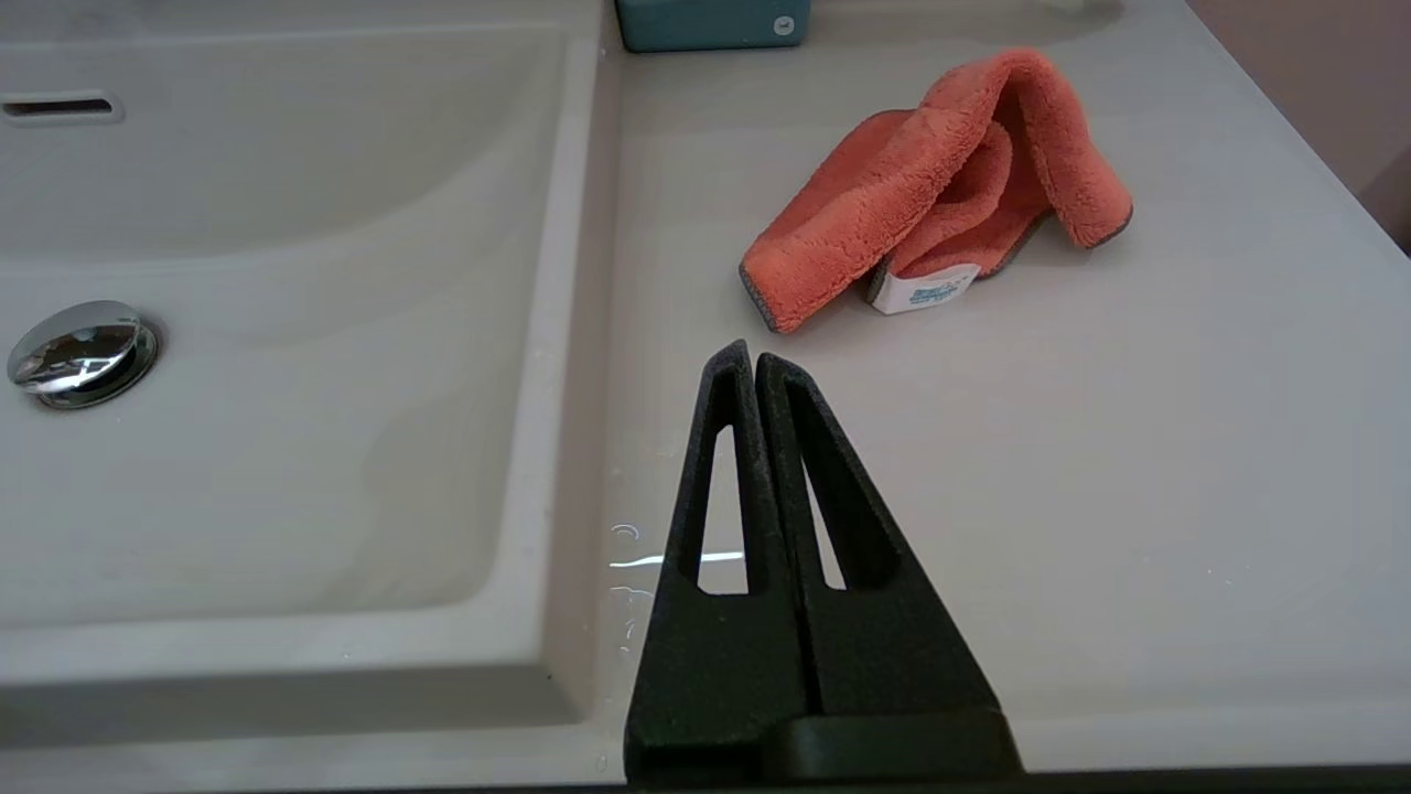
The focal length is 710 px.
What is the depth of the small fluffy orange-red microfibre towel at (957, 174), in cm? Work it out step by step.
Actual span ~ 14.3 cm
Opposite edges: (766, 228), (1089, 138)
Span in the image = sqrt((1089 - 766)**2 + (228 - 138)**2) = 335 px
Distance = focal length * actual span / span in the image = 710 * 14.3 / 335 = 30.3 cm
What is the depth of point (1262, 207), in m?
0.361
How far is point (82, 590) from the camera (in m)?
0.295
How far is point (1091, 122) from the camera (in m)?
0.409
